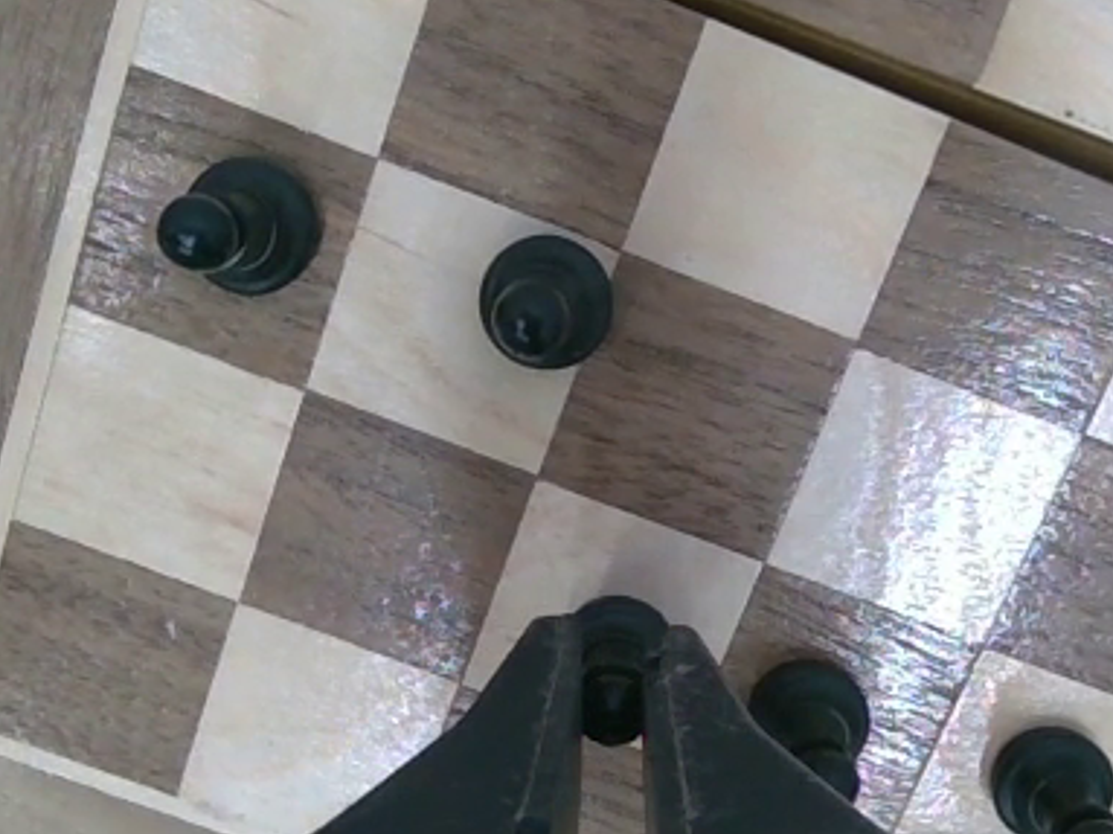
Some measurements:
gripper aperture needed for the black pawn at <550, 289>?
1.5 cm.

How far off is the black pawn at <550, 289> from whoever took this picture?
14.3 cm.

